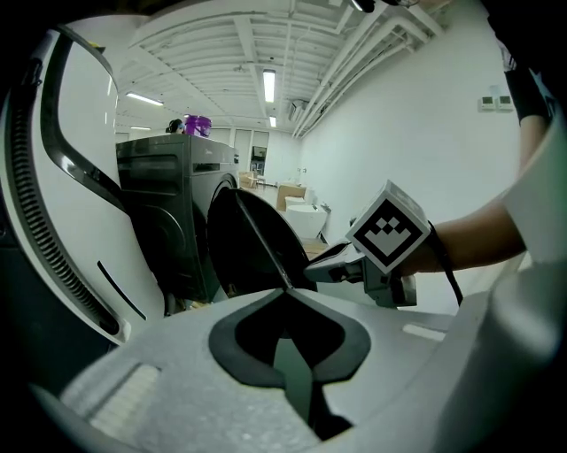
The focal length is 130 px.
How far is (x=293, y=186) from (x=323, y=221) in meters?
1.383

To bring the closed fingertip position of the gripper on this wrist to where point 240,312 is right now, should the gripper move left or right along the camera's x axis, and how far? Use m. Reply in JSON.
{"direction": "left", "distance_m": 0.033}

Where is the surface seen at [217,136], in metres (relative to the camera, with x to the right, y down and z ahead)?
(-2.782, -3.776, 4.807)

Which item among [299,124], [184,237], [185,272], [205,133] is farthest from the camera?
[299,124]

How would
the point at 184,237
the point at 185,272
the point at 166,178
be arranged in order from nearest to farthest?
1. the point at 166,178
2. the point at 184,237
3. the point at 185,272

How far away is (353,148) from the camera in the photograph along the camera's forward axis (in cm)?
153.6

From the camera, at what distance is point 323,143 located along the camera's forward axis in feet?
8.568

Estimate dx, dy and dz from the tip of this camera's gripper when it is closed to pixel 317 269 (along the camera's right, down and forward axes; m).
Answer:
(0.045, 0.015, 0.082)

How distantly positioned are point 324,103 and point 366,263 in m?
3.468

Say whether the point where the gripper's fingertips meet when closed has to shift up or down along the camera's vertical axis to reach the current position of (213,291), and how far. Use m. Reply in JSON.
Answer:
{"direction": "down", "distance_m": 0.335}

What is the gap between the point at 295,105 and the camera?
2.666 metres

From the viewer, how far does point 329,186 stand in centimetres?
223.3

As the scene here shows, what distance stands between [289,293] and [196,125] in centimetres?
92.7

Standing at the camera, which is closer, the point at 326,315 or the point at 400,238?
the point at 326,315

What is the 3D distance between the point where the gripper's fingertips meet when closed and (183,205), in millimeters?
474

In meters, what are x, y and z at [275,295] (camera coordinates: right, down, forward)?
(-0.005, 0.054, 0.093)

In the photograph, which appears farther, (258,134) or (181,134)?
(258,134)

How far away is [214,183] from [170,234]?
28.2 cm

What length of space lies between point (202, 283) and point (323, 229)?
2.033 m

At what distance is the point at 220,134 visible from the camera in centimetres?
479.2

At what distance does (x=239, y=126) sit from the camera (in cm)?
461.4

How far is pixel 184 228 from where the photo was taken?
17.32 inches

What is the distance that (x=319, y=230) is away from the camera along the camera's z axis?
2.177m

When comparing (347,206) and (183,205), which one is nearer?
(183,205)

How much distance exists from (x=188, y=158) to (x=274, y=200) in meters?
3.640

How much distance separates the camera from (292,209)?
6.923ft

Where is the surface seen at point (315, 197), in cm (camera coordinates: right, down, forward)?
(73.1, -58.2, 283.6)
